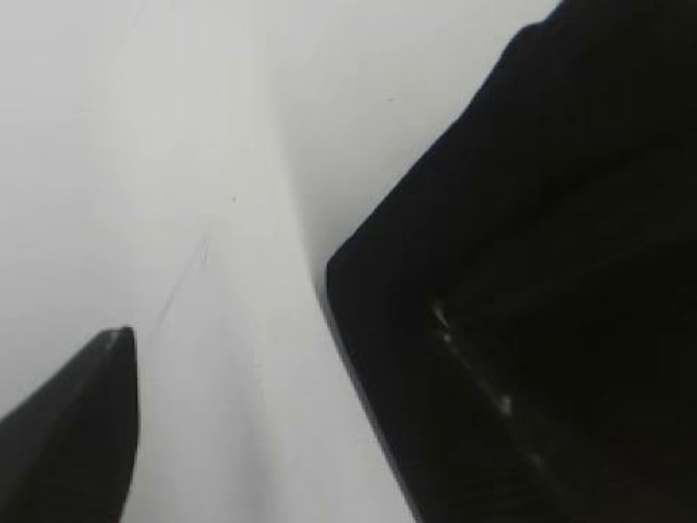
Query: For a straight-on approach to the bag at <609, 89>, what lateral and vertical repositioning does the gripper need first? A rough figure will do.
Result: Right 0.07 metres; up 0.04 metres.
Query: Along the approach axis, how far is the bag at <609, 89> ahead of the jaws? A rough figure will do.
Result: 0.04 metres.
